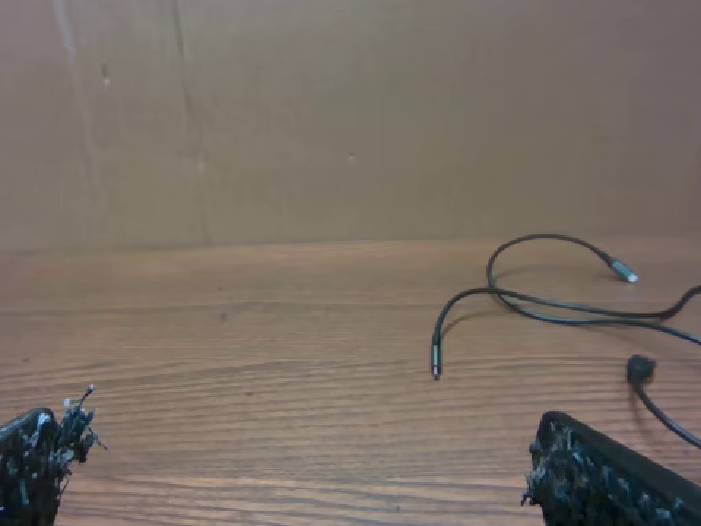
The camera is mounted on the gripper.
camera depth of pixel (552, 120) - 0.586 metres.
pixel (105, 348) camera depth - 0.430 metres.
measured depth of pixel (286, 379) - 0.390 metres.
pixel (301, 314) range from camera - 0.480 metres.
viewer distance to pixel (389, 342) - 0.435 metres.
distance from camera to pixel (300, 360) - 0.413 metres.
camera depth of pixel (346, 205) - 0.622 metres.
Euclidean pixel (552, 120)–pixel (300, 360) - 0.419 metres.
